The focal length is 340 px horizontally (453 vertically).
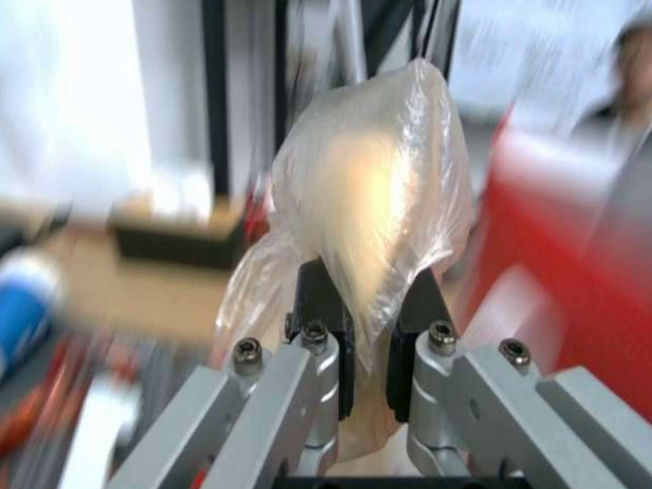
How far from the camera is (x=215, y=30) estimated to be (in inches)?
28.06

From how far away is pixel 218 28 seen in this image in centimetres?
71.6

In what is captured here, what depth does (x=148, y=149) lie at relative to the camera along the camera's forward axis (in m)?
0.72

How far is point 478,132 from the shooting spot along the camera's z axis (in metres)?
2.38

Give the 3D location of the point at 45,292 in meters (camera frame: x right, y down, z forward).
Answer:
(-0.399, 0.051, 0.488)

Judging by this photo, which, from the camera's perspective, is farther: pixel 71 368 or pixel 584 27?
pixel 584 27

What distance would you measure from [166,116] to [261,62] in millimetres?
493

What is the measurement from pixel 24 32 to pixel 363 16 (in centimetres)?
84.5

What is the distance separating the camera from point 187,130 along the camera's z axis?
33.16 inches

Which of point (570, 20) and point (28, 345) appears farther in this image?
point (570, 20)

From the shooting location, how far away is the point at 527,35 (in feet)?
6.91

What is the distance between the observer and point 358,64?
1090mm

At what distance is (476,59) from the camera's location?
217.7cm

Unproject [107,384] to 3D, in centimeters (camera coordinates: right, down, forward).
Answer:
(-27.6, 13.3, 43.2)

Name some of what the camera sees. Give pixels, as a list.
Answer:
- pale bun (372, 201)

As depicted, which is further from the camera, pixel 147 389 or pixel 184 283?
pixel 184 283

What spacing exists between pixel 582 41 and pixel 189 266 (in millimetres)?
2541

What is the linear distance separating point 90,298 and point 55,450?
0.27m
